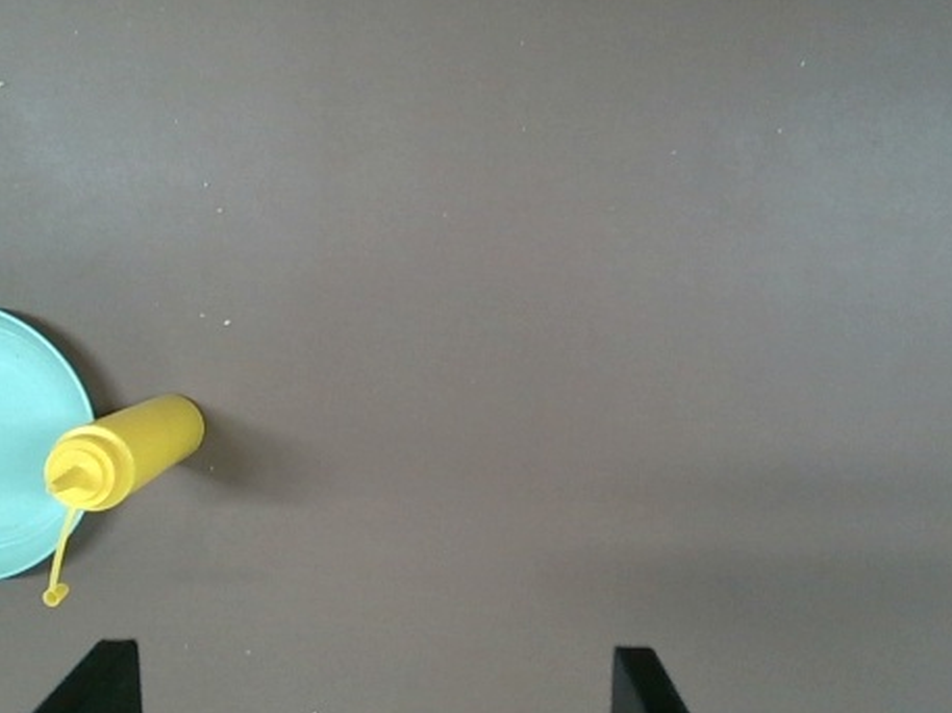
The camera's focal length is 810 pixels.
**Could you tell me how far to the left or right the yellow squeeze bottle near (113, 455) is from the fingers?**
Left by 163mm

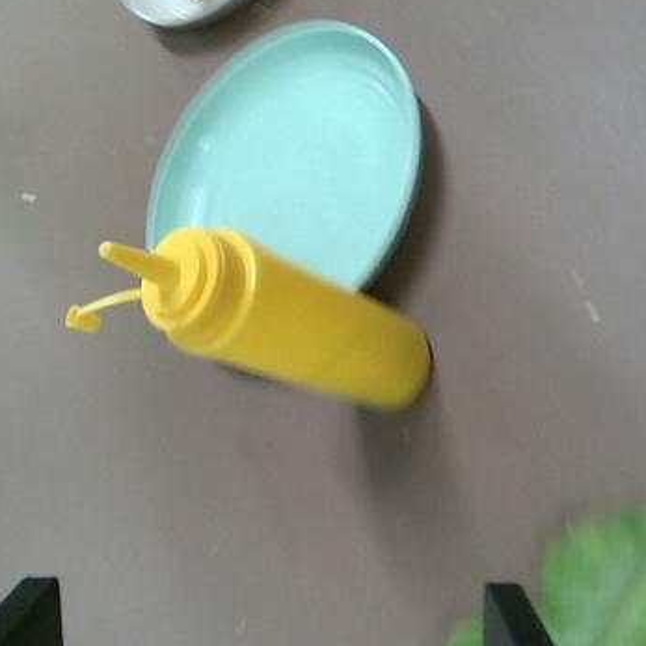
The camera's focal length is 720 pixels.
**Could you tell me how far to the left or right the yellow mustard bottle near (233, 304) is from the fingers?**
Left by 20mm

